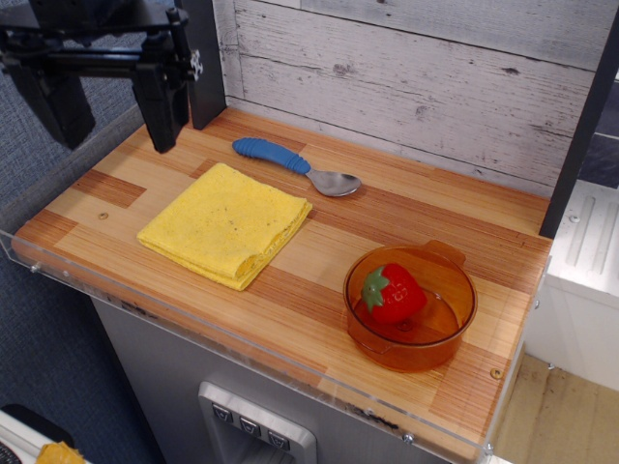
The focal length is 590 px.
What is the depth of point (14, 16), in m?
0.267
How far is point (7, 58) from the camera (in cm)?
27.1
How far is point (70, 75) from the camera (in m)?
0.277
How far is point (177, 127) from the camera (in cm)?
29.7
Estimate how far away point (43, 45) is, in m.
0.280
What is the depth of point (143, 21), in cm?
24.8
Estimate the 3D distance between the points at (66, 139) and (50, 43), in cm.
4.6
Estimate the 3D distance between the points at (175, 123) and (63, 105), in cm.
5.6
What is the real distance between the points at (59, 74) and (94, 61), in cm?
2.3
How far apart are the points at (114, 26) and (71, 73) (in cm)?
4.3
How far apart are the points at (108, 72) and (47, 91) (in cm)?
3.4
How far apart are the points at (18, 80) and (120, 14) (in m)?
0.061
